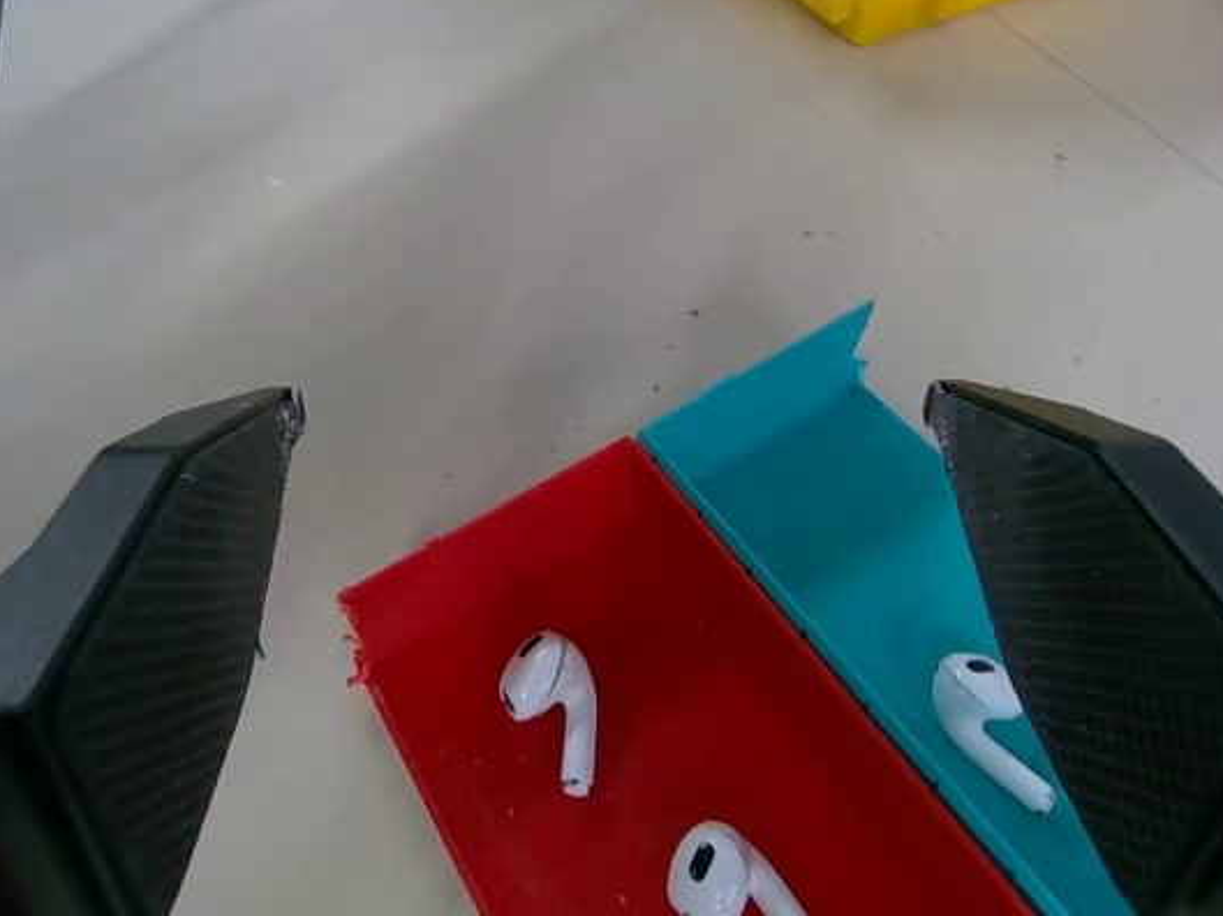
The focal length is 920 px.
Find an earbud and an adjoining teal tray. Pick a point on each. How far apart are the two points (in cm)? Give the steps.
Earbud: at (549, 674), depth ~ 19.0 cm
Adjoining teal tray: at (789, 470), depth ~ 23.5 cm
Difference in the image plane ~ 7.1 cm
Depth difference = 23.5 - 19.0 = 4.5 cm
Total distance = sqrt(difference in the image plane**2 + depth difference**2) = sqrt(7.1**2 + 4.5**2) = 8.4 cm
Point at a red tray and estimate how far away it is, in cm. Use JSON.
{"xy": [729, 725], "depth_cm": 19.6}
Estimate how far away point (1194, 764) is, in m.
0.063
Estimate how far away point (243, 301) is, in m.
0.302
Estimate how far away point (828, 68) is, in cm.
36.8
